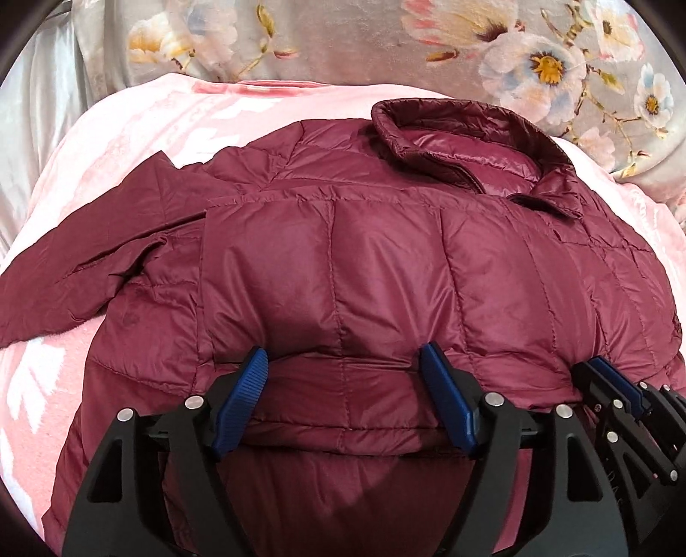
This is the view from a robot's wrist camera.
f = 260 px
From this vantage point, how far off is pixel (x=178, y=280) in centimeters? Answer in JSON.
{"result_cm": 12.8}

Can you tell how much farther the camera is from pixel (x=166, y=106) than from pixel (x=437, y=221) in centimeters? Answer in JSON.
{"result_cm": 14.8}

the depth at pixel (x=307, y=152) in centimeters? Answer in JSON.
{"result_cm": 21.7}

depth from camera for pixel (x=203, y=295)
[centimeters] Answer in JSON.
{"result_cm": 11.9}

